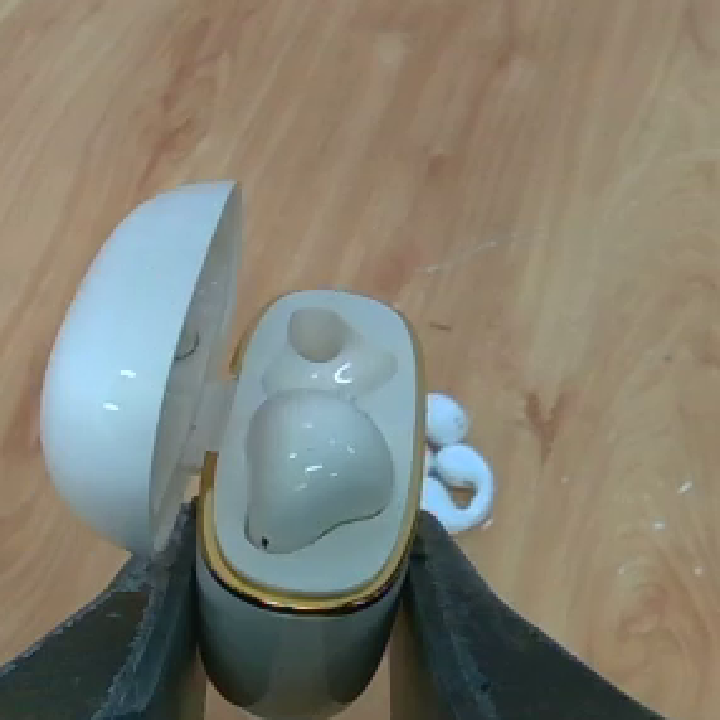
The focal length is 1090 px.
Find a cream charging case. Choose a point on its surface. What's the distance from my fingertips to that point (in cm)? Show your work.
Where the fingertips would meet: at (306, 528), depth ~ 14.9 cm
Cream charging case: at (285, 421), depth ~ 10.9 cm
Ahead = object depth - fingertip depth = 10.9 - 14.9 = -4.0 cm
Right of the fingertips ~ -0.2 cm
Down from the fingertips ~ -1.5 cm
Distance = sqrt(ahead**2 + right**2 + down**2) = sqrt((-4.0)**2 + (-0.2)**2 + (-1.5)**2) = 4.3 cm
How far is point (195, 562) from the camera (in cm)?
11.7
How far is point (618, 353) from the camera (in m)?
0.33
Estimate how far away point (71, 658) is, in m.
0.09
